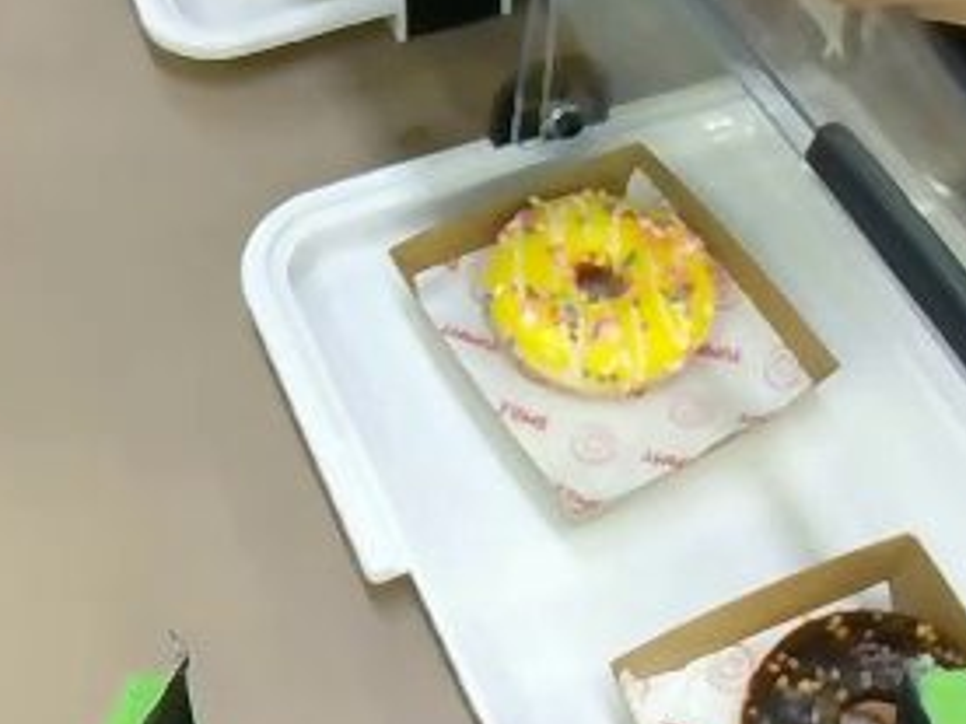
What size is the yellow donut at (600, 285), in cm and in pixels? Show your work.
True span ≈ 9.4 cm
Edge pixels: (490, 258), (709, 331)
Apparent span = √((709 - 490)² + (331 - 258)²) = 231 px
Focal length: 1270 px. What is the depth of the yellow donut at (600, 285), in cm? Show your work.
Depth = focal length × true span / apparent span = 1270 × 9.4 / 231 = 51.7 cm
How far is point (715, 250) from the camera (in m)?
0.535
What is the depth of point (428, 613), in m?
0.460
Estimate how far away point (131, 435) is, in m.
0.495
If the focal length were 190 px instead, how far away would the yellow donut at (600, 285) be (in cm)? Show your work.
Depth = focal length × true span / apparent span = 190 × 9.4 / 231 = 7.7 cm
